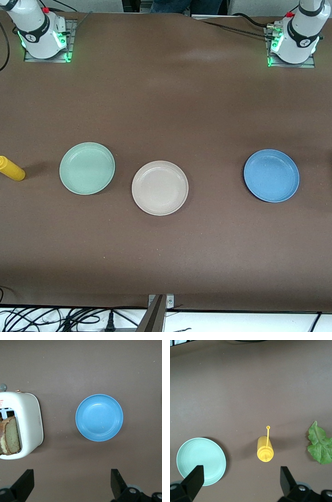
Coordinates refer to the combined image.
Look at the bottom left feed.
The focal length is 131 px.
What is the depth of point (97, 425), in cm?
56.5
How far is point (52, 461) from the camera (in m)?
0.601
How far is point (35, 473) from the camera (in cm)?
61.2
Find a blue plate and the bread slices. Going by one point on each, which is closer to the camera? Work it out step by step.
Blue plate: pixel (99, 417), depth ≈ 56.0 cm
Bread slices: pixel (0, 436), depth ≈ 34.8 cm
Depths: 34.8 < 56.0
Answer: bread slices
